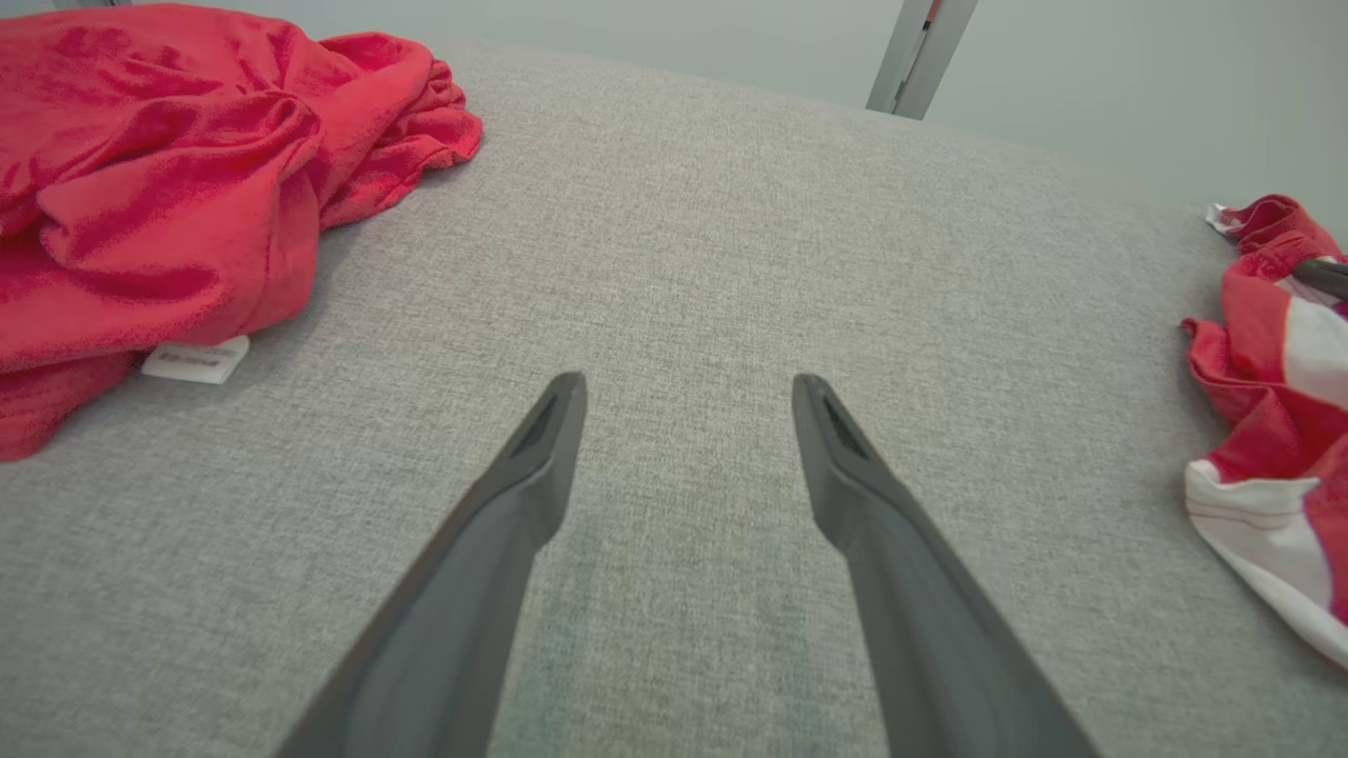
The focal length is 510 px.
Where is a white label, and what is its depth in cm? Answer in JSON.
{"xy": [195, 361], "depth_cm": 14.7}
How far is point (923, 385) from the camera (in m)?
0.174
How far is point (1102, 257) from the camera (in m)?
0.243
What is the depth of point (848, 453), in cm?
8.3
